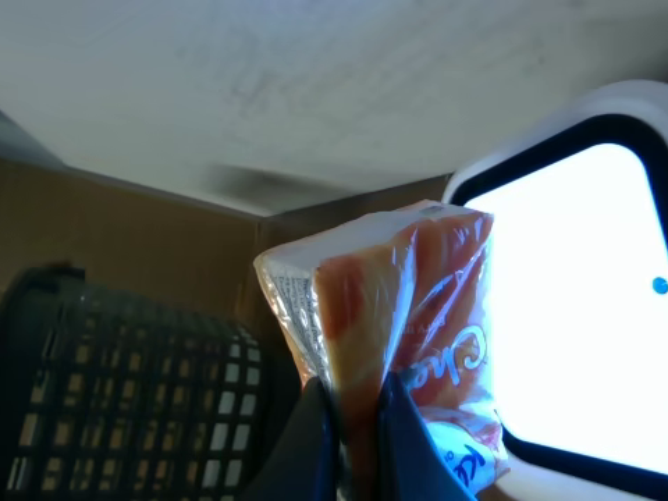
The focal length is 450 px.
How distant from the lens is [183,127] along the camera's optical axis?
0.369 m

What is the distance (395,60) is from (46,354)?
38.1cm

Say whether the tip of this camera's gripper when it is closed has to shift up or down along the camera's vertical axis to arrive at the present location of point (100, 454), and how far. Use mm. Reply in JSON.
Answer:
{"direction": "down", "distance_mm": 149}

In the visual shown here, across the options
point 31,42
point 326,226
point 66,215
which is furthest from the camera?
point 66,215

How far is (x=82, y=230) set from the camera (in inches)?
31.87

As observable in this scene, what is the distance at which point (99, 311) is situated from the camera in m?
0.435

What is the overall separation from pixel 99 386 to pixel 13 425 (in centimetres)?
6.7

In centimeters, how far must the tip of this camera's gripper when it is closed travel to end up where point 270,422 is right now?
42.0

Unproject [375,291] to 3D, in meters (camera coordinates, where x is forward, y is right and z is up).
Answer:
(0.084, 0.008, -0.008)

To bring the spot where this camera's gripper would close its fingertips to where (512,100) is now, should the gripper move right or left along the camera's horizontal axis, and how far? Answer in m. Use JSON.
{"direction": "right", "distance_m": 0.075}

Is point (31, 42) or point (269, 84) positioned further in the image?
point (31, 42)

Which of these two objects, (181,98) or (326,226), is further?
(326,226)

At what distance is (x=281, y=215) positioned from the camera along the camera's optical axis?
74.2cm

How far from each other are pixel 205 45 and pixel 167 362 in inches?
12.94

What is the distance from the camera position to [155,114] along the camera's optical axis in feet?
1.156

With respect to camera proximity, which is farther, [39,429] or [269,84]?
[39,429]

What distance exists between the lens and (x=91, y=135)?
1.649ft

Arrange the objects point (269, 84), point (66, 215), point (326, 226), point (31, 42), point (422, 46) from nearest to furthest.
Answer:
point (422, 46), point (269, 84), point (31, 42), point (326, 226), point (66, 215)

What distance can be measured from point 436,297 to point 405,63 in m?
0.120

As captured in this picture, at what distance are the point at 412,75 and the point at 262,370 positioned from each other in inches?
14.75

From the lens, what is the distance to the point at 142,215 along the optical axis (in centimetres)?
84.0

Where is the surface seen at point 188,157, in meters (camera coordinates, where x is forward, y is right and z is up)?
(0.487, -0.155, 0.099)

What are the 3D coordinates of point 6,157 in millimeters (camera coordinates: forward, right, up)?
(764, -547, 155)

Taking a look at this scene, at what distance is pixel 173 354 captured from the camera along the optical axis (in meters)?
0.451

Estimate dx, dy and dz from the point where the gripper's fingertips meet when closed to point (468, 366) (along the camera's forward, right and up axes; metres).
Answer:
(0.011, 0.029, 0.007)

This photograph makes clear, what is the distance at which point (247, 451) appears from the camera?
478 millimetres

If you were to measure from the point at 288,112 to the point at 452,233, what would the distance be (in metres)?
0.196
